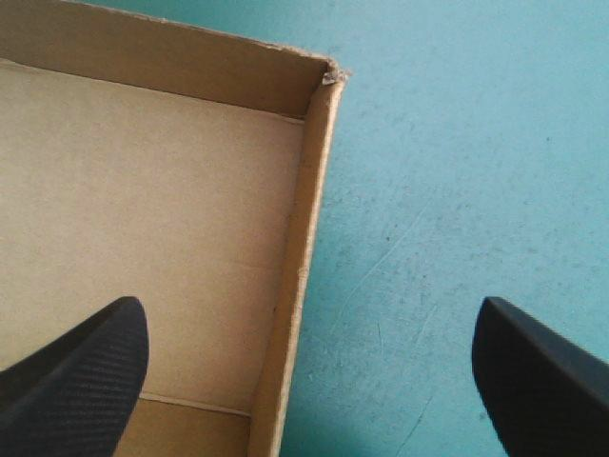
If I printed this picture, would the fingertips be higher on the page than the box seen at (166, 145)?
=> No.
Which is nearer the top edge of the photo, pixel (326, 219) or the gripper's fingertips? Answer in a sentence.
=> Pixel (326, 219) is nearer the top of the photo than the gripper's fingertips.
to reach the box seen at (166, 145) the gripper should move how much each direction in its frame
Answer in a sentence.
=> Move the gripper 8.3 centimetres left, 0.9 centimetres up and 17.0 centimetres forward.
